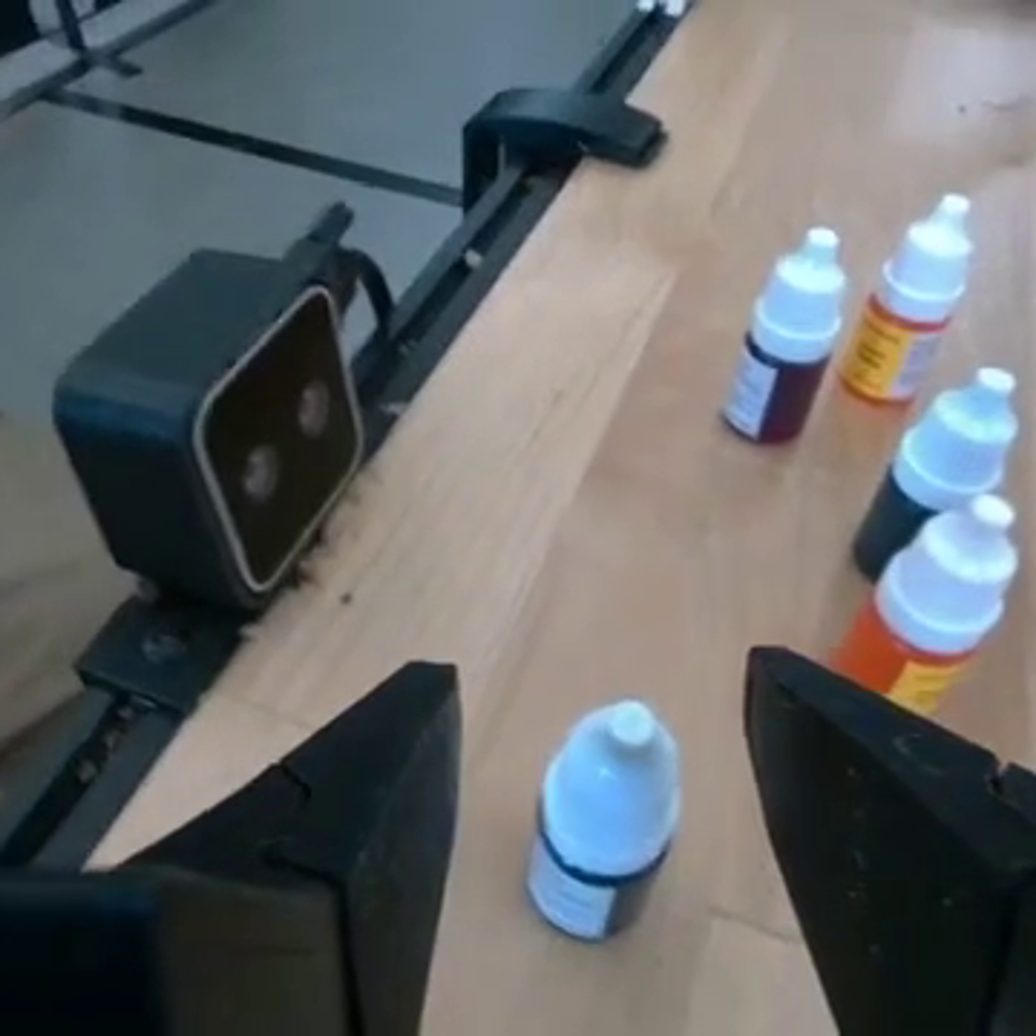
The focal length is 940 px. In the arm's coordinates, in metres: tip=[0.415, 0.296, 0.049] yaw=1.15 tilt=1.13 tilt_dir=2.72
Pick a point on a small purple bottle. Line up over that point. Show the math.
Small purple bottle: at (795, 326)
Where the gripper would land: (602, 711)
Offset right in the image: about 0.046 m
Offset up in the image: about 0.098 m
Image right, in the arm's axes = (cos(yaw), sin(yaw)) = (cos(1.15), sin(1.15)) = (0.408, 0.913)
Image up, in the arm's axes = (-sin(yaw), cos(yaw)) = (-0.913, 0.408)
Move = offset right * image right + offset up * image up = 0.046 * (0.408, 0.913) + 0.098 * (-0.913, 0.408) = (-0.071, 0.082) m
New position = tip + move = (0.415, 0.296) + (-0.071, 0.082) = (0.344, 0.378) m
Distance to move = sqrt((-0.071)^2 + 0.082^2) = 0.108 m
Lined up to begin with (within 0.02 m)? 0.108 >= 0.02, so no
